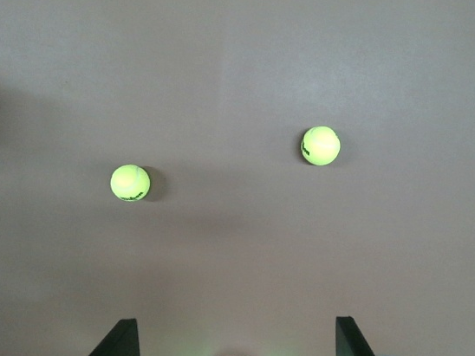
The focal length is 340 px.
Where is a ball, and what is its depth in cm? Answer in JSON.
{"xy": [129, 178], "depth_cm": 59.0}
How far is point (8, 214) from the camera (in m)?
0.678
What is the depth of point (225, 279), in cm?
70.1
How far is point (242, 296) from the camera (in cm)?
71.0
